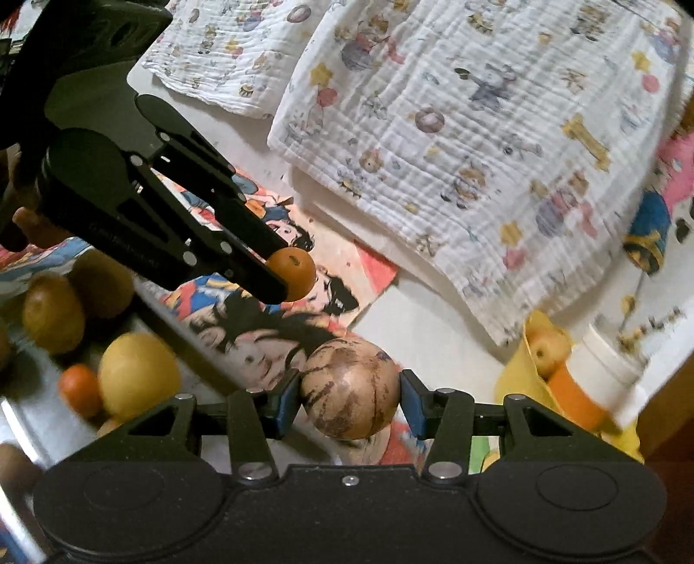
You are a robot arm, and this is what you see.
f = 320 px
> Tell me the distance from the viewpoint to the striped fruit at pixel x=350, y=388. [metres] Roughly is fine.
The camera is 0.13 metres from the striped fruit at pixel x=350, y=388.
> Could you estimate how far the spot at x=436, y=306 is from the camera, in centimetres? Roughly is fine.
It's roughly 44 centimetres from the lens.
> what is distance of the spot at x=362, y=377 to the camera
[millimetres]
Around 130 millimetres.
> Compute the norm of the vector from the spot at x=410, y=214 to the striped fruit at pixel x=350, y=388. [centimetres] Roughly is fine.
31 centimetres or so.
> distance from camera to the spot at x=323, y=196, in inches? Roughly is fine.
About 17 inches.
